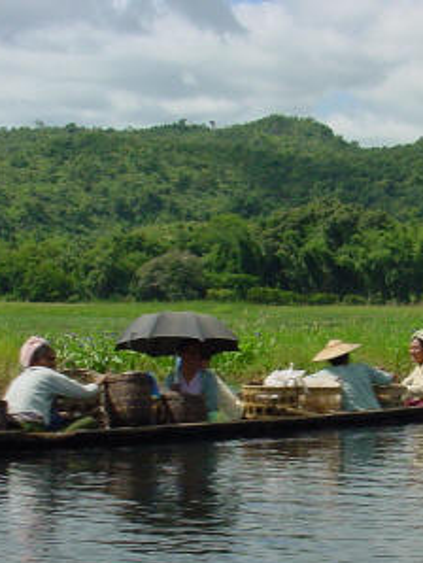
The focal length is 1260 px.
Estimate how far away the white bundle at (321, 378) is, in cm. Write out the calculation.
Endpoints: (302, 381), (339, 381)
Actual size ≈ 38.8 cm
Size in pixels = 339 − 302 = 37 px
Depth = focal length × actual size ÷ size in pixels = 1260 × 38.8 ÷ 37 = 1321.3 cm
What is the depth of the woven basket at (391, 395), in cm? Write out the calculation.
Endpoints: (375, 392), (404, 392)
Actual size ≈ 31.9 cm
Size in pixels = 404 − 375 = 29 px
Depth = focal length × actual size ÷ size in pixels = 1260 × 31.9 ÷ 29 = 1386.0 cm
